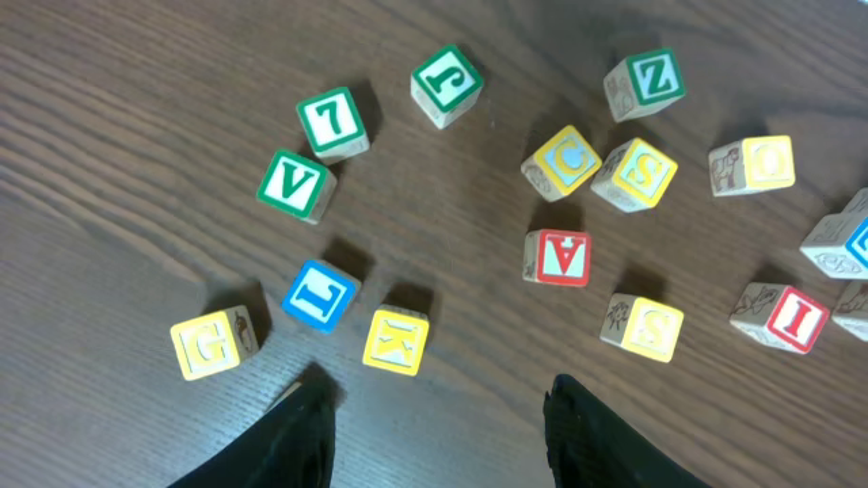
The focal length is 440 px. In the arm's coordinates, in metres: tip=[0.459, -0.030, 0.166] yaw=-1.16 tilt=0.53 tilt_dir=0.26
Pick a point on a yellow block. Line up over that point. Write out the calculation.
Yellow block: pixel (399, 326)
Going straight down, the gripper lands at: (411, 325)
Offset right in the picture ≈ -0.006 m
Offset up in the picture ≈ -0.001 m
Picture right, in the arm's axes = (cos(yaw), sin(yaw)) = (cos(-1.16), sin(-1.16)) = (0.399, -0.917)
Picture up, in the arm's axes = (-sin(yaw), cos(yaw)) = (0.917, 0.399)
Move = offset right × picture right + offset up × picture up = -0.006 × (0.399, -0.917) + (-0.001) × (0.917, 0.399) = (-0.003, 0.005) m
New position = tip + move = (0.459, -0.030) + (-0.003, 0.005) = (0.456, -0.025) m
Distance to move = √((-0.003)² + 0.005²) = 0.006 m
Lined up already (within 0.02 m)? 0.006 < 0.02, so yes
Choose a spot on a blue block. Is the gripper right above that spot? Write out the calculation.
Blue block: pixel (320, 296)
Going straight down, the gripper lands at: (411, 325)
Offset right in the picture ≈ -0.048 m
Offset up in the picture ≈ 0.015 m
Picture right, in the arm's axes = (cos(yaw), sin(yaw)) = (cos(-1.16), sin(-1.16)) = (0.399, -0.917)
Picture up, in the arm's axes = (-sin(yaw), cos(yaw)) = (0.917, 0.399)
Move = offset right × picture right + offset up × picture up = -0.048 × (0.399, -0.917) + 0.015 × (0.917, 0.399) = (-0.005, 0.050) m
New position = tip + move = (0.459, -0.030) + (-0.005, 0.050) = (0.454, 0.020) m
Distance to move = √((-0.005)² + 0.050²) = 0.050 m
Lined up (within 0.02 m)? 0.050 ≥ 0.02, so no
